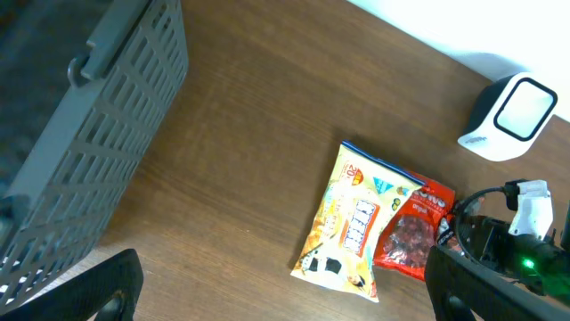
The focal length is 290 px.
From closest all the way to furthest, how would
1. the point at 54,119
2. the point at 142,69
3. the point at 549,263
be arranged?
the point at 54,119
the point at 142,69
the point at 549,263

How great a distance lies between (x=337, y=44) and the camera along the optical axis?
0.497m

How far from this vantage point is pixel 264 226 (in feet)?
1.485

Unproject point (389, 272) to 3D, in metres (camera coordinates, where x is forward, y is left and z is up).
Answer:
(0.472, -0.169, -0.182)

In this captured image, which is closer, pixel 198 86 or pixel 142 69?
pixel 142 69

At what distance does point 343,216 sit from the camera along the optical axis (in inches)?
17.12

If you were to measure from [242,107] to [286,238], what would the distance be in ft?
0.721

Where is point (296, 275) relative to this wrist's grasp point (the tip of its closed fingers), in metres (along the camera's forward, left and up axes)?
(0.345, -0.016, -0.139)

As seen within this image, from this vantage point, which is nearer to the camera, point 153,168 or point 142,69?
point 142,69

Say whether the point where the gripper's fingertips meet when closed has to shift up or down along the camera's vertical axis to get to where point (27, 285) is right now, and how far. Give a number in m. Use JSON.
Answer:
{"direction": "down", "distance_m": 0.077}

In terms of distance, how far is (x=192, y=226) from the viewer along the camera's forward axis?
43.9 cm

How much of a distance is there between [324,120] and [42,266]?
0.398 metres

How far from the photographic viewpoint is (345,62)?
1.625ft

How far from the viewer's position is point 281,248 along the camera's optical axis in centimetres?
45.3

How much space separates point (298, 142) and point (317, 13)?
22.8cm

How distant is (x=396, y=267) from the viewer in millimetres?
448

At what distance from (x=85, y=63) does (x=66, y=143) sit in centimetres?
5.9

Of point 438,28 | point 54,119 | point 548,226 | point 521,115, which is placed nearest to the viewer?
point 54,119

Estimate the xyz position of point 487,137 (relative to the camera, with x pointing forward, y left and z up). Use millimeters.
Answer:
(457, -321, 38)

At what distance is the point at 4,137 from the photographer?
1.338 feet

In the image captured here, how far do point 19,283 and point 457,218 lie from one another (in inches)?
21.24

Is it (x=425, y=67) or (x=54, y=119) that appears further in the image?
(x=425, y=67)

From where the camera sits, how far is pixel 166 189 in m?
0.439

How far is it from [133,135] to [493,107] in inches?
20.49

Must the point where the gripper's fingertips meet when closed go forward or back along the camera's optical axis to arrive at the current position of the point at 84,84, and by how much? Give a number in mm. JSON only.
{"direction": "forward", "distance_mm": 115}

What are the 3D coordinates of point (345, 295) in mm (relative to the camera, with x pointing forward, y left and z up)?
(459, -93, -214)

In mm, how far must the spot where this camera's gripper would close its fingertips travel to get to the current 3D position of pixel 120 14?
215
